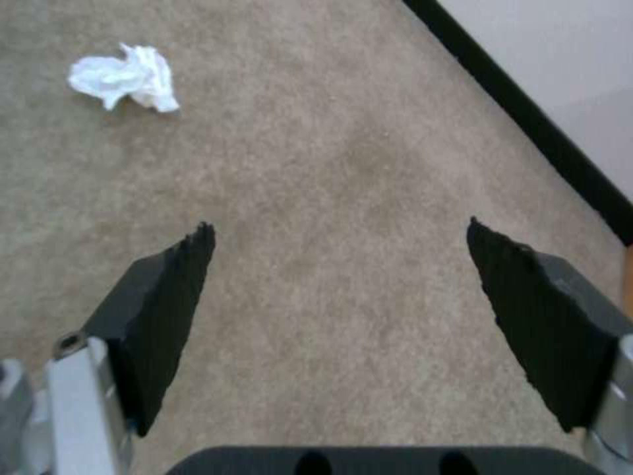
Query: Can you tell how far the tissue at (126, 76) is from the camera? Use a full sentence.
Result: The distance between the lens and the tissue at (126, 76) is 0.353 m.
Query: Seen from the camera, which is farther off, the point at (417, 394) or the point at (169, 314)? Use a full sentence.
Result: Of the two, the point at (417, 394) and the point at (169, 314), the farther is the point at (417, 394).
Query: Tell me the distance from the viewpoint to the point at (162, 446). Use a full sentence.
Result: Seen from the camera, the point at (162, 446) lies at a depth of 0.245 m.
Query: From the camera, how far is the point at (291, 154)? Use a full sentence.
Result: Seen from the camera, the point at (291, 154) lies at a depth of 0.442 m.
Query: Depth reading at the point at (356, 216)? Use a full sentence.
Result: The photo places the point at (356, 216) at a depth of 0.434 m.
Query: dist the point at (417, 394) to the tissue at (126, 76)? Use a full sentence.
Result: The real-world distance between the point at (417, 394) and the tissue at (126, 76) is approximately 0.413 m.
